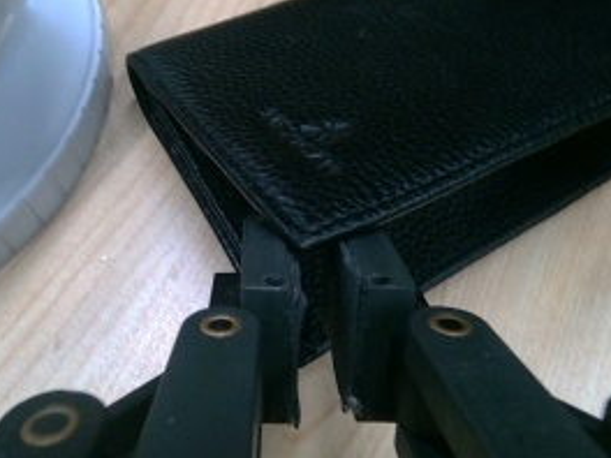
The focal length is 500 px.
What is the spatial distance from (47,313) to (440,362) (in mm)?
97

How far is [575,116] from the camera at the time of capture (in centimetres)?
10.0

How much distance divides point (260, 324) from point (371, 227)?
26 millimetres

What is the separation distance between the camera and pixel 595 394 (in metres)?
0.14

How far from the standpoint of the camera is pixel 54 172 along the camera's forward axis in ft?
0.40

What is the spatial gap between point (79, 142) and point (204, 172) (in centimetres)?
4.3

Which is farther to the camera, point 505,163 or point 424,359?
point 505,163

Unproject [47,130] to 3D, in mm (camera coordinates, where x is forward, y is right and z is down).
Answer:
(124, -68, -26)

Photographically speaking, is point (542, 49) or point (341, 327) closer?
point (341, 327)

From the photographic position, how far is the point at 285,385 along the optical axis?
0.262 ft

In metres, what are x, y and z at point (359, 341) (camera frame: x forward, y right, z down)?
(0.078, 0.008, 0.017)

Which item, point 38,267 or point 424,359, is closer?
point 424,359

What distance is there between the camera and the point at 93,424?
0.06 metres

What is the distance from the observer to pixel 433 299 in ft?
0.41

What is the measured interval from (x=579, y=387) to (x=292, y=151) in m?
0.10

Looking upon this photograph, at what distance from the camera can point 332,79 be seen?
0.339ft

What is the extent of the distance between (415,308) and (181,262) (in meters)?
0.07

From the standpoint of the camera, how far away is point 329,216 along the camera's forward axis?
8.4 cm

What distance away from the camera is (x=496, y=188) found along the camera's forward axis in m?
0.14

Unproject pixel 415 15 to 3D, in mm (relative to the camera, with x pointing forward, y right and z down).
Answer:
(126, 27, -53)

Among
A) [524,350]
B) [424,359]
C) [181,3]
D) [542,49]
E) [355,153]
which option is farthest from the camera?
[181,3]

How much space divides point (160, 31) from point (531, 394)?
5.90 inches

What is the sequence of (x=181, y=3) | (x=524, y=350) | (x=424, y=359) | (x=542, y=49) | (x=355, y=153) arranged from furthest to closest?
1. (x=181, y=3)
2. (x=524, y=350)
3. (x=542, y=49)
4. (x=355, y=153)
5. (x=424, y=359)
